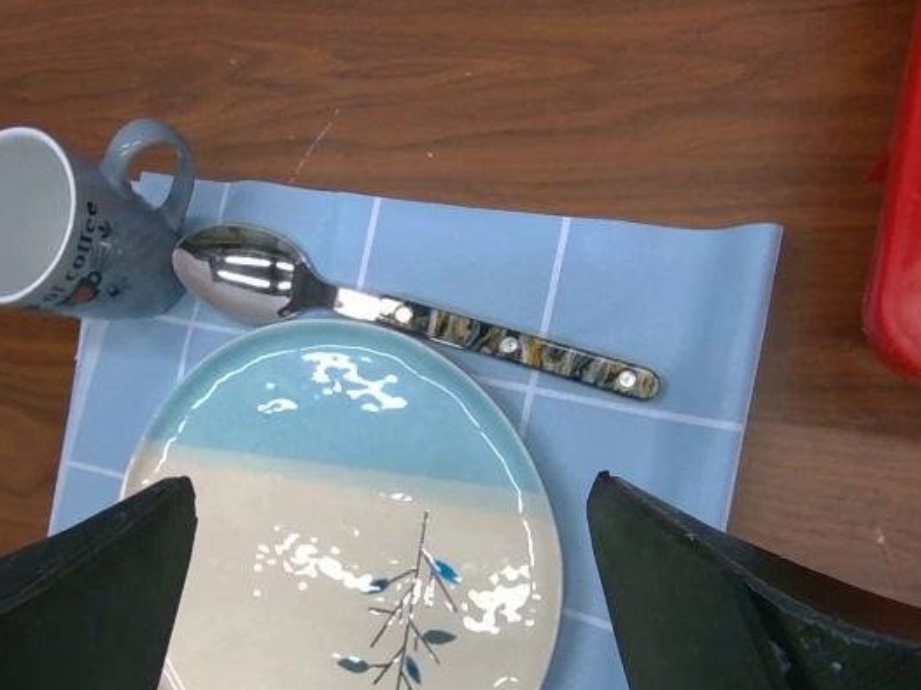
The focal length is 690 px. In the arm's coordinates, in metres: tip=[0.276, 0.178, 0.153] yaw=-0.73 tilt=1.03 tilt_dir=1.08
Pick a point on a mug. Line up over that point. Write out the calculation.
Mug: at (28, 191)
Going straight down, the gripper lands at: (512, 488)
Error right in the picture ≈ -0.182 m
Error up in the picture ≈ 0.119 m
Picture right, in the arm's axes = (cos(yaw), sin(yaw)) = (cos(-0.73), sin(-0.73)) = (0.745, -0.667)
Picture up, in the arm's axes = (-sin(yaw), cos(yaw)) = (0.667, 0.745)
Move = error right · picture right + error up · picture up = -0.182 · (0.745, -0.667) + 0.119 · (0.667, 0.745) = (-0.056, 0.210) m
New position = tip + move = (0.276, 0.178) + (-0.056, 0.210) = (0.220, 0.388) m
Distance to move = √((-0.056)² + 0.210²) = 0.217 m
Lined up to begin with (within 0.02 m)? 0.217 ≥ 0.02, so no
